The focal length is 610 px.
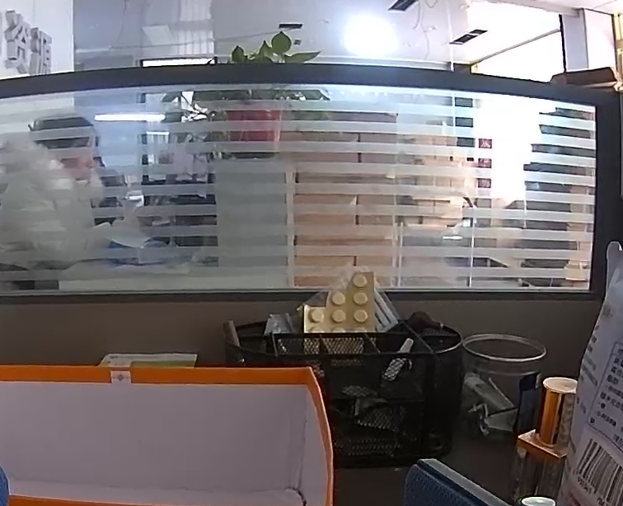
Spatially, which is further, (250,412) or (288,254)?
(288,254)

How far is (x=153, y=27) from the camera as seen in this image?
4.802 meters

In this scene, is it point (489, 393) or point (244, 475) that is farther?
point (489, 393)

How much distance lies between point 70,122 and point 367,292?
0.325 meters

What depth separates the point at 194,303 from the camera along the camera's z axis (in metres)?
0.575

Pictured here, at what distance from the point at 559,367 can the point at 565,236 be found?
0.456 ft

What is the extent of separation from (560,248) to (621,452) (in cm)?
39.3

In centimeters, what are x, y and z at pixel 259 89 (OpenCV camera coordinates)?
(-4.5, -15.4, 56.4)

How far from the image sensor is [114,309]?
0.568 m

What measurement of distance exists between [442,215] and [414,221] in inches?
1.14

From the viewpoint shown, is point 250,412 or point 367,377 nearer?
point 250,412

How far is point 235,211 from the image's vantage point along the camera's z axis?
0.576m

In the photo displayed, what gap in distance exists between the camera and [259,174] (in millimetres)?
575

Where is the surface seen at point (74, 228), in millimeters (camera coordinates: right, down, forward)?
(-226, -26, 561)

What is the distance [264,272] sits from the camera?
1.926ft

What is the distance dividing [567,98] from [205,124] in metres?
0.376

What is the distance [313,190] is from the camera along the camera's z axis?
583 mm

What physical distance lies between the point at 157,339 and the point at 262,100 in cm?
24.9

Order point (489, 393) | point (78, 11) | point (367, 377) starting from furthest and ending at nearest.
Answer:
point (78, 11), point (489, 393), point (367, 377)

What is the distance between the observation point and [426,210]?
59.8 cm

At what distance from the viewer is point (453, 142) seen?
1.944ft

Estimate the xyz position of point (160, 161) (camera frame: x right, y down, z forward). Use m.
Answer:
(-0.140, -0.087, 0.563)

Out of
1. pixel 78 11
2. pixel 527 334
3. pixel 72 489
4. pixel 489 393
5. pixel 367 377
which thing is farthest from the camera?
pixel 78 11
